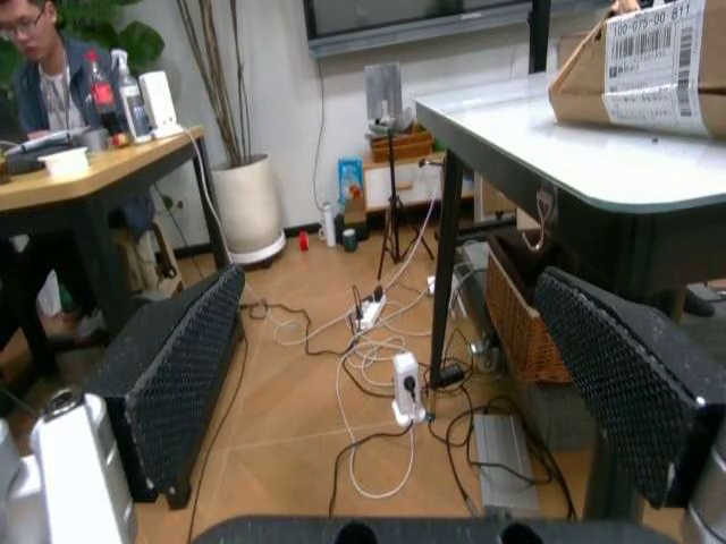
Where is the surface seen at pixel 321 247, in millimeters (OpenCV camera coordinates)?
(-280, -125, 2499)

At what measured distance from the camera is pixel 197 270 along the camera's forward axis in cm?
248.6

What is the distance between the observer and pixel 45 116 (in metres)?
1.588

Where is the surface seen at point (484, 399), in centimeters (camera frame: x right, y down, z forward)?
(41.6, 32.6, 125.5)

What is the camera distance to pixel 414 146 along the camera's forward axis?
2297mm

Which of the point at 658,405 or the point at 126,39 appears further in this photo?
the point at 126,39

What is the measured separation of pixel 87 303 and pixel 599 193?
2001mm

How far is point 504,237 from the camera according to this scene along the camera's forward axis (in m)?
1.342

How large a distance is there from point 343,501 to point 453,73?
2.180m

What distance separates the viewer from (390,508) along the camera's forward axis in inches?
39.41

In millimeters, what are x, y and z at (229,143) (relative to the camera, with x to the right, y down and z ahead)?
(-818, -593, 2250)

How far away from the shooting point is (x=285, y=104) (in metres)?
2.492

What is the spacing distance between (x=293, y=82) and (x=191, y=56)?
26.16 inches

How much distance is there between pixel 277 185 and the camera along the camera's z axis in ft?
8.607

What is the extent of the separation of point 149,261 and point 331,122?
4.356 feet

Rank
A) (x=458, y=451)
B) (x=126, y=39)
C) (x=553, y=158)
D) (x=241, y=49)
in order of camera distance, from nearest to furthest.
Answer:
(x=553, y=158) → (x=458, y=451) → (x=126, y=39) → (x=241, y=49)

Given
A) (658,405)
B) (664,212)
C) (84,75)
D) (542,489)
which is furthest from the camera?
(84,75)

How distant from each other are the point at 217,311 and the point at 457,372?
132.2 cm

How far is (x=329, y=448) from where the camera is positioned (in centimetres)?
118.3

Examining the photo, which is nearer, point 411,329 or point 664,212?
point 664,212

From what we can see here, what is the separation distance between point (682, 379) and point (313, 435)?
49.36 inches

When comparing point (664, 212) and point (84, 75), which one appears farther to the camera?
point (84, 75)

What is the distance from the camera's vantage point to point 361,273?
2133mm
